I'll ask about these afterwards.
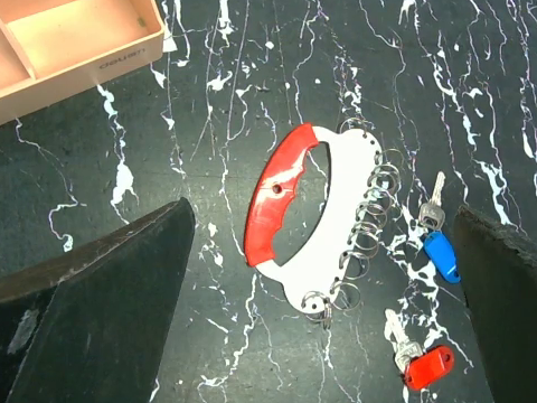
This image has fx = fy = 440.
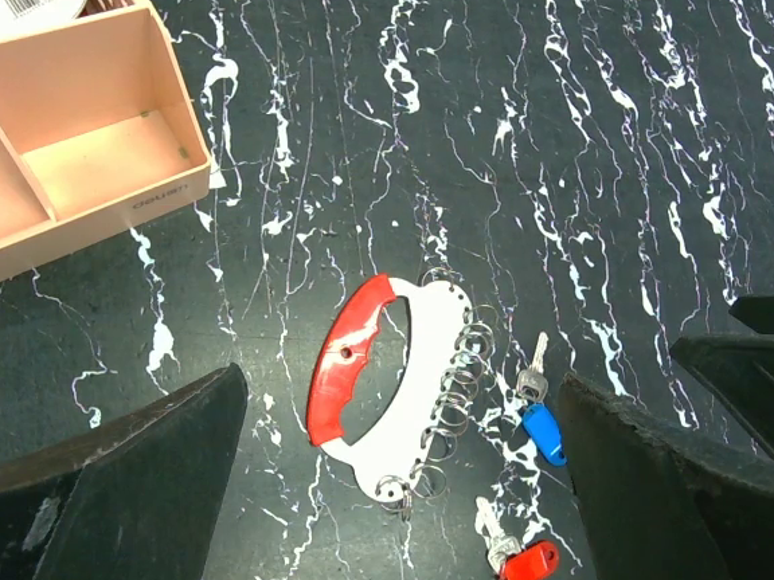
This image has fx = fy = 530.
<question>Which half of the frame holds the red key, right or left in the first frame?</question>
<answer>right</answer>
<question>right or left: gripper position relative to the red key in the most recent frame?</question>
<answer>left</answer>
